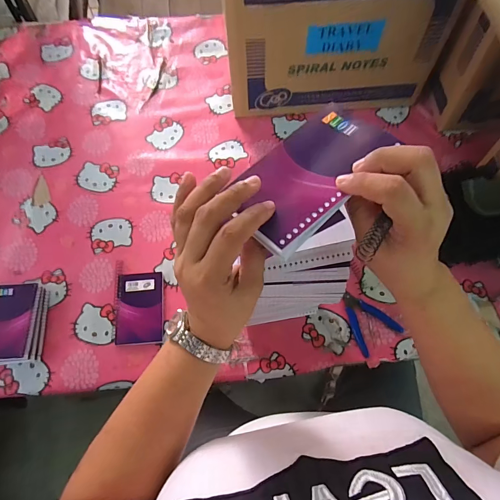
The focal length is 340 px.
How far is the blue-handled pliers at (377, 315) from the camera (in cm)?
60.3
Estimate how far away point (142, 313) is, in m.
0.600
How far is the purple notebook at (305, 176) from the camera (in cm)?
26.7
